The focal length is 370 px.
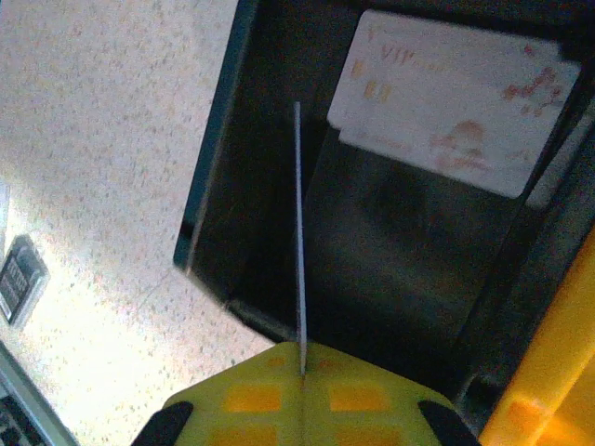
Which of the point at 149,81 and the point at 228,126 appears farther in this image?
the point at 149,81

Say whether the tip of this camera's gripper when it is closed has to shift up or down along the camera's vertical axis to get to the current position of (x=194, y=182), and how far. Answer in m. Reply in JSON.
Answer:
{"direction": "up", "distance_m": 0.051}

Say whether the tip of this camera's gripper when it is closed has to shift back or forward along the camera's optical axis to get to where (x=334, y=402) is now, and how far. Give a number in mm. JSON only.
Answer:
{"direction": "back", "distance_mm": 30}

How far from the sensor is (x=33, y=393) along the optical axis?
1.232 ft

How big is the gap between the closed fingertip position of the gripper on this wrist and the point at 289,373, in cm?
2.1

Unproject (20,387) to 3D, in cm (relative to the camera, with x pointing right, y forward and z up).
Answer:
(-29.5, 38.3, -17.1)

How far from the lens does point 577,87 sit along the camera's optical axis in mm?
136

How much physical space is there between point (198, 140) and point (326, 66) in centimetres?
10.8

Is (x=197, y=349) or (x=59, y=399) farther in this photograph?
(x=59, y=399)

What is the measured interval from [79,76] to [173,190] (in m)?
0.14

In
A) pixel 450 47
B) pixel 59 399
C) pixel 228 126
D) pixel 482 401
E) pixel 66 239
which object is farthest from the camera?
pixel 59 399

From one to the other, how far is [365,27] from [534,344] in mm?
153

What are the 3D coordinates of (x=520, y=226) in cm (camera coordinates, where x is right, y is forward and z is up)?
(9.0, 14.6, 0.0)

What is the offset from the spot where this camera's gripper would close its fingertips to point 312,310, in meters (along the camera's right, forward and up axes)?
(0.006, 0.108, -0.012)

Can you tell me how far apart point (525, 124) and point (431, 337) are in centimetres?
10.2

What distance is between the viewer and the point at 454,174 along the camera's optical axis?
16.0 centimetres

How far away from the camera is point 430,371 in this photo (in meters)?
0.16

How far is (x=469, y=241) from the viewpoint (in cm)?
16.1

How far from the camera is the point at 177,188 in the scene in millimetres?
253

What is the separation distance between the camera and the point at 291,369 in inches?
2.98

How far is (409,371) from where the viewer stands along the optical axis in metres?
0.16

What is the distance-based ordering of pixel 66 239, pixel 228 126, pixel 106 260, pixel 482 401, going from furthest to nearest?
pixel 66 239 > pixel 106 260 > pixel 228 126 > pixel 482 401

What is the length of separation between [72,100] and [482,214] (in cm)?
32.5

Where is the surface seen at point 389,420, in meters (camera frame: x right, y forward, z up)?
(0.014, 0.058, -0.031)

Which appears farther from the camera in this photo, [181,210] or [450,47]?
[181,210]

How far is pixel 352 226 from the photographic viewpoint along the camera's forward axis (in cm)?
18.8

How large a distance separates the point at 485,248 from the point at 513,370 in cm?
7.6
